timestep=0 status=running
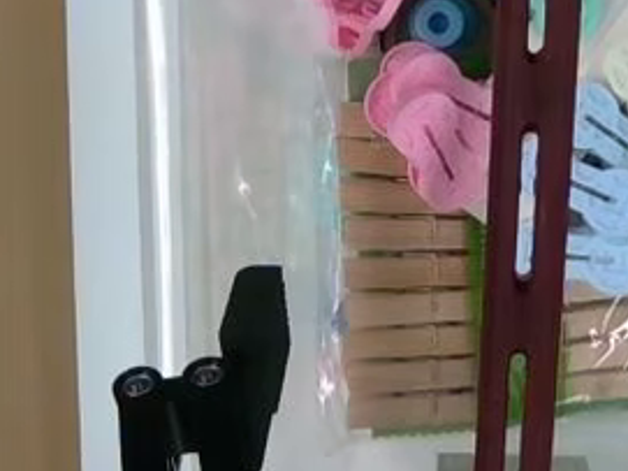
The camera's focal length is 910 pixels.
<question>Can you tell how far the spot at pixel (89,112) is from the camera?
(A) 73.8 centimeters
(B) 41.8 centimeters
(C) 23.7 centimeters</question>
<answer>(B) 41.8 centimeters</answer>
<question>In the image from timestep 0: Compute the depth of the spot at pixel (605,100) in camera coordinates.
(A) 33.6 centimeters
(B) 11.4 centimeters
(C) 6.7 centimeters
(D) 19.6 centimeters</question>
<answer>(A) 33.6 centimeters</answer>
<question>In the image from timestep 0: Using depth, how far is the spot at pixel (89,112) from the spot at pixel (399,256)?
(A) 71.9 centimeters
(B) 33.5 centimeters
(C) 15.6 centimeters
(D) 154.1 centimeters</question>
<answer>(C) 15.6 centimeters</answer>
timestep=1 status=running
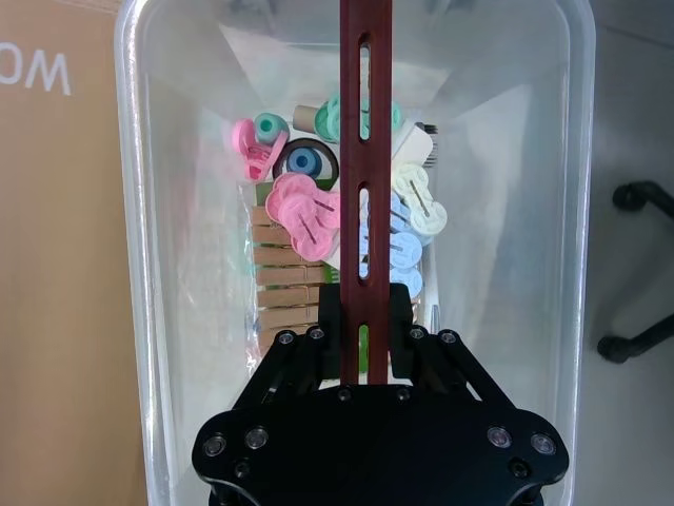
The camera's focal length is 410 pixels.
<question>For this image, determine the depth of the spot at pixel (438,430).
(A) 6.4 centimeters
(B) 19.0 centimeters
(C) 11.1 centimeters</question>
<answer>(C) 11.1 centimeters</answer>
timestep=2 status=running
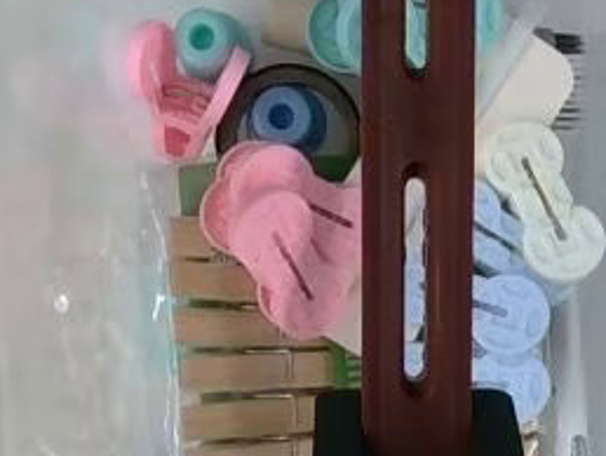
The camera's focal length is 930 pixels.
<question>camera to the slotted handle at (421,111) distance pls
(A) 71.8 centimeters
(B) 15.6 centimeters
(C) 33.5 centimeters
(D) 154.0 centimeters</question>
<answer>(B) 15.6 centimeters</answer>
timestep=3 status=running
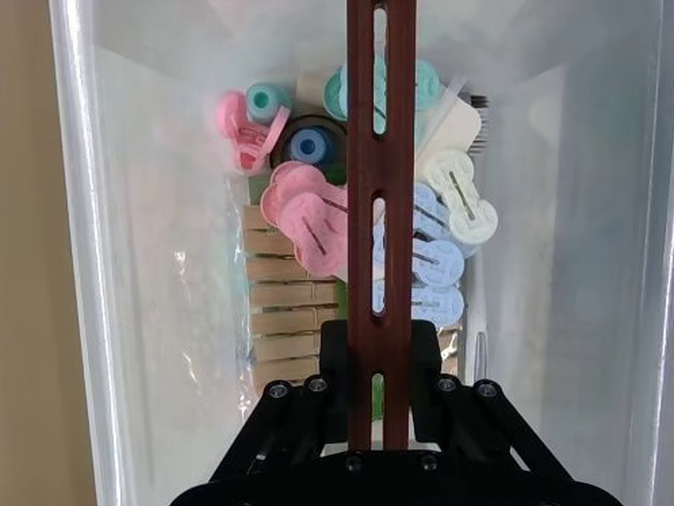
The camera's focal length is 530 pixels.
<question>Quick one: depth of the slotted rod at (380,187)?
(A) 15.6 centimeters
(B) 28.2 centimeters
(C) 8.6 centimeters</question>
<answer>(A) 15.6 centimeters</answer>
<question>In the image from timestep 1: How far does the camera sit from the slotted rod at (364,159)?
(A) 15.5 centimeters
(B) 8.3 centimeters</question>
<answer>(A) 15.5 centimeters</answer>
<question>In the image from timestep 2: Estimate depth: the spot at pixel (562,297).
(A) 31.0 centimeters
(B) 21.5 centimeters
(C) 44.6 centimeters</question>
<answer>(A) 31.0 centimeters</answer>
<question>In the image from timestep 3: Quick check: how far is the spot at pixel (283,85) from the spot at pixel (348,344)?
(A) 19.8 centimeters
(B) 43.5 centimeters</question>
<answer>(A) 19.8 centimeters</answer>
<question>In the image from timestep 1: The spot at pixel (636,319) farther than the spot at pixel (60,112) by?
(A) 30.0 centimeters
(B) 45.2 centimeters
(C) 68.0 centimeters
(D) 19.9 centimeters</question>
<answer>(C) 68.0 centimeters</answer>
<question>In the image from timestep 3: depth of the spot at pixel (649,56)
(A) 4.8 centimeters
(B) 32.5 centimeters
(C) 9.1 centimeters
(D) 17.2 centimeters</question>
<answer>(D) 17.2 centimeters</answer>
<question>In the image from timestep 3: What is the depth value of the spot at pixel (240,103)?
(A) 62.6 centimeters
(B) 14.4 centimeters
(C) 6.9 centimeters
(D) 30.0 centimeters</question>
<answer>(D) 30.0 centimeters</answer>
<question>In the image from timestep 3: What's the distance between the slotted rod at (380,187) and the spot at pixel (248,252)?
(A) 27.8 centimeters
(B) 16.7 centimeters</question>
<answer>(B) 16.7 centimeters</answer>
